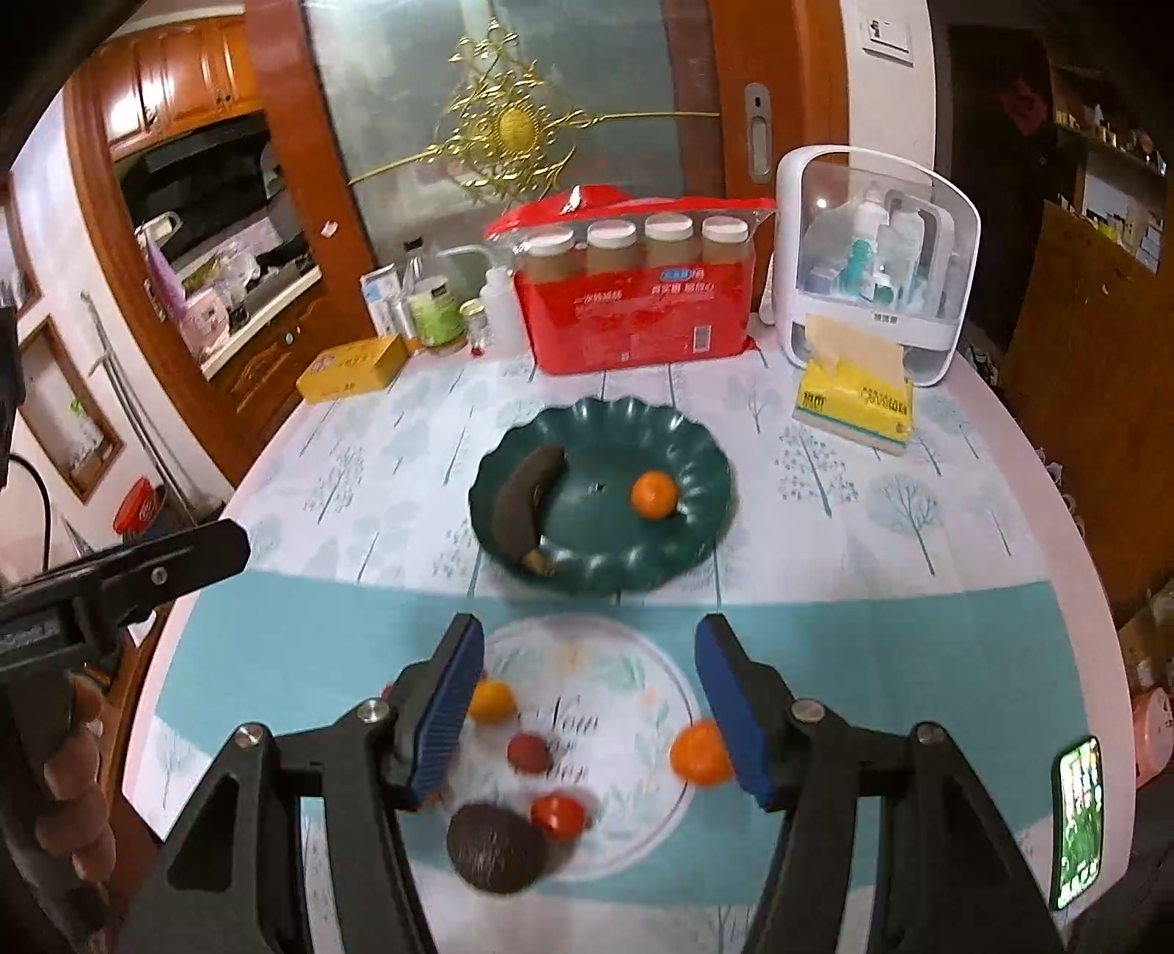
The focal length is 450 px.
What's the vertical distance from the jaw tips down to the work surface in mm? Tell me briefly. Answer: To bring its tips level with the work surface, the hand must descend 195 mm.
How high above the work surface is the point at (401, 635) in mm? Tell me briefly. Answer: The point at (401, 635) is 0 mm above the work surface.
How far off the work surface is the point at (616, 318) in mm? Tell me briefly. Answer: Measured up from the work surface, the point at (616, 318) is at 80 mm.
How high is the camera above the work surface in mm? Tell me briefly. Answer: The lens's height over the work surface is 316 mm.
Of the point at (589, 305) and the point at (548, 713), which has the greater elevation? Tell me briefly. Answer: Of the point at (589, 305) and the point at (548, 713), the point at (589, 305) is higher.
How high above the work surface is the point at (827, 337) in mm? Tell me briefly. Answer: The point at (827, 337) is 85 mm above the work surface.
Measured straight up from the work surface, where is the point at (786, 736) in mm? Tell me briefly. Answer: The point at (786, 736) is 228 mm above the work surface.
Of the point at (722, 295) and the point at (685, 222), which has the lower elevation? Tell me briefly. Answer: Of the point at (722, 295) and the point at (685, 222), the point at (722, 295) is lower.
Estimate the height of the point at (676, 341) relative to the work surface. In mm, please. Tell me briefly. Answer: Measured up from the work surface, the point at (676, 341) is at 35 mm.
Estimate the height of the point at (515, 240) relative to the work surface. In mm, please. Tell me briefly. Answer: Relative to the work surface, the height of the point at (515, 240) is 192 mm.
